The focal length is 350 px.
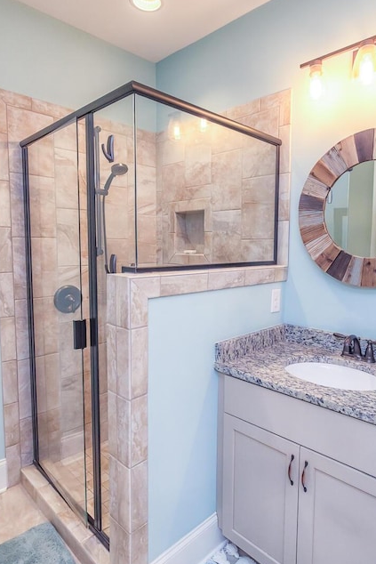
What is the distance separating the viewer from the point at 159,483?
1.37 meters

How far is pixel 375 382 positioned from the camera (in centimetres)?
136

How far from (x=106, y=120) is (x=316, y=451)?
57.2 inches

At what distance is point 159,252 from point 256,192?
29.4 inches

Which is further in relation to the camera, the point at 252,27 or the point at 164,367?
the point at 252,27

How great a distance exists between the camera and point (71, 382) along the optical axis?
73.6 inches

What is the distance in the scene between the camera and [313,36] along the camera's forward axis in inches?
64.5

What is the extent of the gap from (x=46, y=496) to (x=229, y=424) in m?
1.10

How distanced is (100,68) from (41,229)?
1130 mm

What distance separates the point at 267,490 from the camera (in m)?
1.36

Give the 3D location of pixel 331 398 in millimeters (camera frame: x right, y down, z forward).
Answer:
(476, 384, 1121)

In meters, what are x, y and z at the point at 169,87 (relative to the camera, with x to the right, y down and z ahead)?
(-0.12, -1.37, 2.44)

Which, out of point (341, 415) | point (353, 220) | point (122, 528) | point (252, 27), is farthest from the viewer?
point (252, 27)

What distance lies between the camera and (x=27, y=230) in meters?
2.08

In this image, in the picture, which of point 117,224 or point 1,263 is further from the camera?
point 1,263

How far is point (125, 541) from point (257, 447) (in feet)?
1.88

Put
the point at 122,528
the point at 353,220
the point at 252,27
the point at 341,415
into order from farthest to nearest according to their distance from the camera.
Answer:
the point at 252,27
the point at 353,220
the point at 122,528
the point at 341,415

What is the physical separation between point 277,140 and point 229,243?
61 centimetres

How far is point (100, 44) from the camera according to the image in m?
2.22

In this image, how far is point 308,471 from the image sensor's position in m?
1.21

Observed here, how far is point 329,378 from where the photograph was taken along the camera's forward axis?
1.53 meters

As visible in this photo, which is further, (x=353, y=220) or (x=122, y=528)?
(x=353, y=220)

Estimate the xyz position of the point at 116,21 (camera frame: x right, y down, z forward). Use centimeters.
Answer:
(-40, -152, 204)
